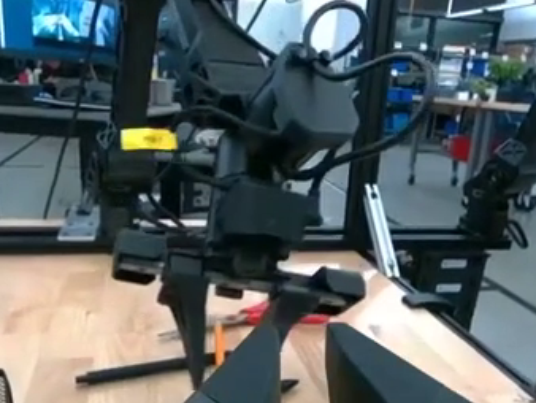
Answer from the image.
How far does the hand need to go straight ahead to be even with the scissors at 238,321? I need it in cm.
Approximately 38.5 cm.
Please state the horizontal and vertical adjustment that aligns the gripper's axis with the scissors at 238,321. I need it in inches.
1.0 in to the left; 7.8 in down.
